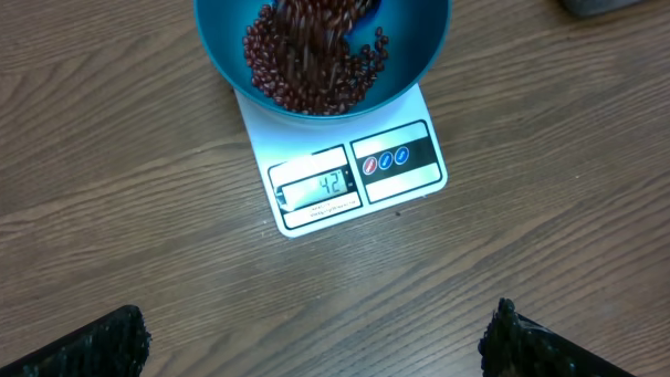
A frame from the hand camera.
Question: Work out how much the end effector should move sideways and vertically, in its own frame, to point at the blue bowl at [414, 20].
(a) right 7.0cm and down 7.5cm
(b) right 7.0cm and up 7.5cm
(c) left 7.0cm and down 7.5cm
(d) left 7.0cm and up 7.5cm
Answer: b

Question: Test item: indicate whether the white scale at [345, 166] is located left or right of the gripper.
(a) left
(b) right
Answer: b

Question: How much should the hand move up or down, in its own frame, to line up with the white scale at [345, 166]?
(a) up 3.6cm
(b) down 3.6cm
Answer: b

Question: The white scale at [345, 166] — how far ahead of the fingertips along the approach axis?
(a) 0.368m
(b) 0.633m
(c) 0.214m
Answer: c

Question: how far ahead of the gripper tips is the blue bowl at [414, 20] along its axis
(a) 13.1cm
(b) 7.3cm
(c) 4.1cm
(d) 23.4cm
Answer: d

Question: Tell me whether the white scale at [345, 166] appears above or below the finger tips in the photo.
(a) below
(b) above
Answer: b

